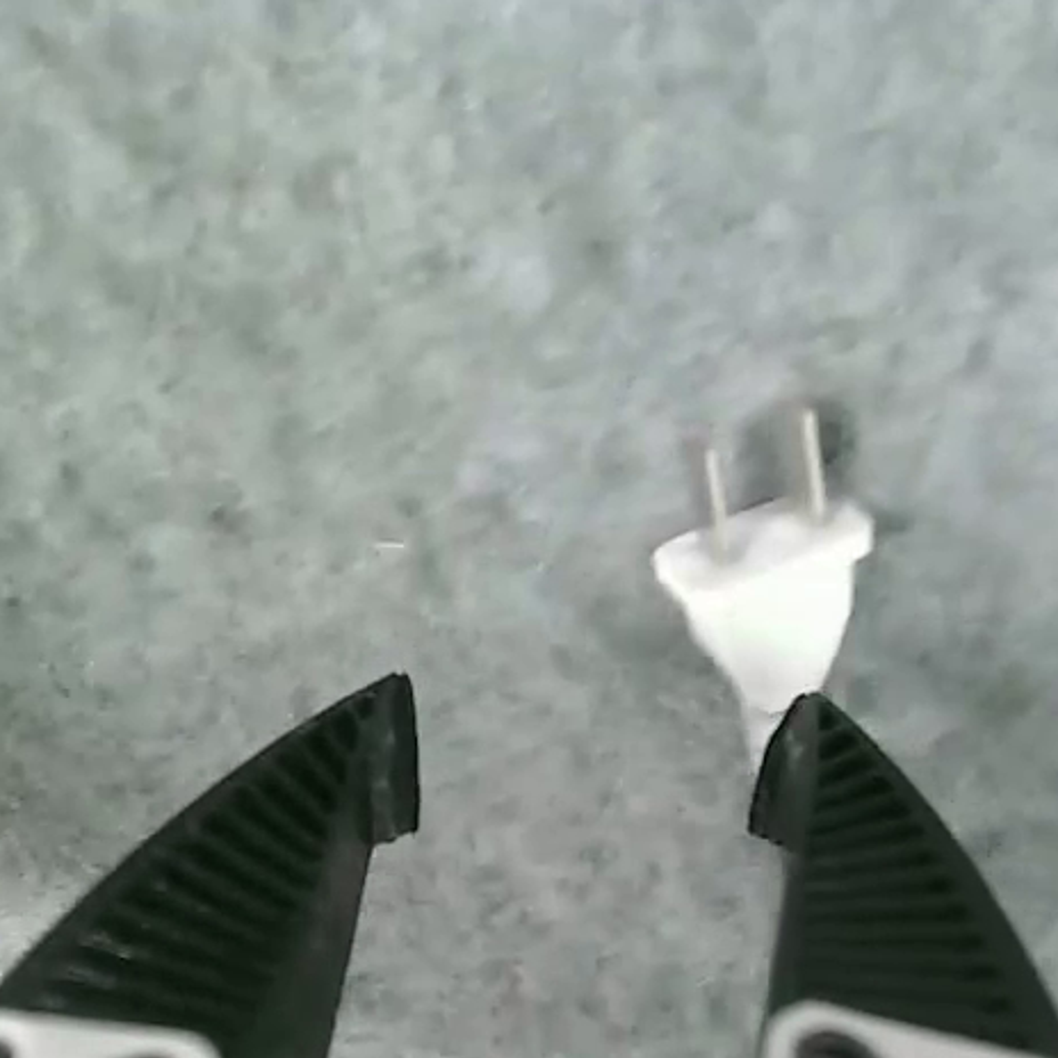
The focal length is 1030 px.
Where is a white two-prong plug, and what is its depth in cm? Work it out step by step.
Location: (767, 587)
Edges: (688, 621), (874, 525)
Size in pixels = √((874 - 688)² + (621 - 525)²) = 209 px
True size ≈ 2.7 cm
Depth = focal length × true size / size in pixels = 1030 × 2.7 / 209 = 13.3 cm
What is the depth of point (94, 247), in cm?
13.5
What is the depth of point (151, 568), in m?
0.160
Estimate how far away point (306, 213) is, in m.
0.127
